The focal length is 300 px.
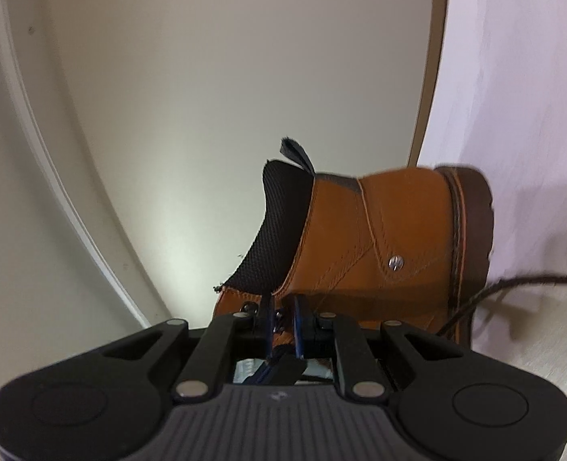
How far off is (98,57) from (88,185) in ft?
3.81

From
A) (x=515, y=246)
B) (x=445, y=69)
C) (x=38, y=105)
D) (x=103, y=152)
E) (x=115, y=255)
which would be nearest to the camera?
(x=515, y=246)

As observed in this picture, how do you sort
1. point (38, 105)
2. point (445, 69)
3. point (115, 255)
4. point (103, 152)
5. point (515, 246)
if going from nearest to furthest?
1. point (515, 246)
2. point (445, 69)
3. point (38, 105)
4. point (103, 152)
5. point (115, 255)

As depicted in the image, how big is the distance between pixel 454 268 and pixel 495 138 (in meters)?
0.10

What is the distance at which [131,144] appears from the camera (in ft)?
6.57

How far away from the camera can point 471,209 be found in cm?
18.4

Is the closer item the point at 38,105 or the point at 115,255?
the point at 38,105

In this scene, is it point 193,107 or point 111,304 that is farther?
point 111,304

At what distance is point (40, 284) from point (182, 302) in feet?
6.62

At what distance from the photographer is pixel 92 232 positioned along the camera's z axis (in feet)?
7.55

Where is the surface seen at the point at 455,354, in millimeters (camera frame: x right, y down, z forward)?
(47, 34, 68)

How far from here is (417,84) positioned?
157.2cm

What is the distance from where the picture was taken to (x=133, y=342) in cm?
7.9

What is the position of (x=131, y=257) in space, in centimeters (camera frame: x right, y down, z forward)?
(-161.5, 28.6, 291.7)

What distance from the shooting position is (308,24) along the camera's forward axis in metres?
1.37

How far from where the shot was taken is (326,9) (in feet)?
4.26

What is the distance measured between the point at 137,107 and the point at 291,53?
43.17 inches

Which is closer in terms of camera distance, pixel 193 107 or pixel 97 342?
pixel 193 107

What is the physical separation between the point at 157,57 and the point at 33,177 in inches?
52.15

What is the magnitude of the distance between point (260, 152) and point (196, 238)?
112.0 cm

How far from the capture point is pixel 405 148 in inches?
75.30

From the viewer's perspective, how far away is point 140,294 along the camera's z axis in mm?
3087

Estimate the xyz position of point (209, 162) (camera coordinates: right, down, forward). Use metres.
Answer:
(-0.531, -0.492, 2.100)
